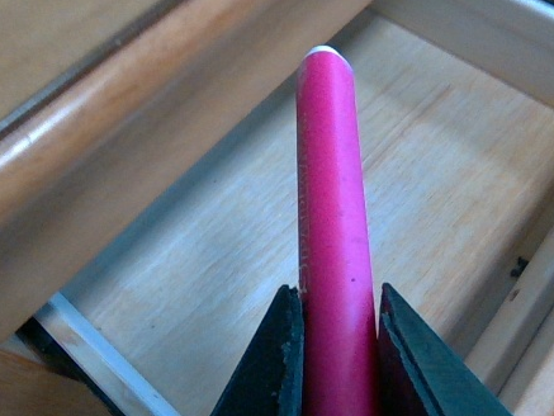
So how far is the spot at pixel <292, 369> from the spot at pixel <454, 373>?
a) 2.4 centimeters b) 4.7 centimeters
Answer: a) 2.4 centimeters
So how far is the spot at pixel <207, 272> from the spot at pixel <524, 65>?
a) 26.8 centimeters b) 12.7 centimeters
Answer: a) 26.8 centimeters
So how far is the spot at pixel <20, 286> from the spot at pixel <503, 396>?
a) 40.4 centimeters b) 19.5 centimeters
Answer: b) 19.5 centimeters
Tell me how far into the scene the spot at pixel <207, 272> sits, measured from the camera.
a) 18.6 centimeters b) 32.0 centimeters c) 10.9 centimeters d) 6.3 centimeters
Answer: b) 32.0 centimeters
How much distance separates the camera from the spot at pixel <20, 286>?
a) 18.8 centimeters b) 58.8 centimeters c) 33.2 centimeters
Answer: a) 18.8 centimeters
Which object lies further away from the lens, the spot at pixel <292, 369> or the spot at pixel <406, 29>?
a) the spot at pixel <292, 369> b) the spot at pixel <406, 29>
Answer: b) the spot at pixel <406, 29>
